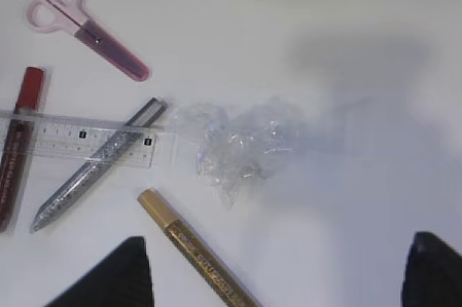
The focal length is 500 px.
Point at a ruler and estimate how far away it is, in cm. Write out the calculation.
Position in the image: (64, 137)
Edge pixels: (51, 156), (55, 116)
Size in pixels = sqrt((55 - 51)^2 + (156 - 116)^2) = 40 px
Real size: about 3.1 cm
Depth = focal length * real size / size in pixels = 500 * 3.1 / 40 = 38.8 cm
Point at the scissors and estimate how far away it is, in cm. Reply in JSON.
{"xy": [73, 21], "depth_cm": 41.0}
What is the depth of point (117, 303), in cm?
9.6
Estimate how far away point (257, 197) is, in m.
0.361
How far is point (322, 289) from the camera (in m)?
0.340
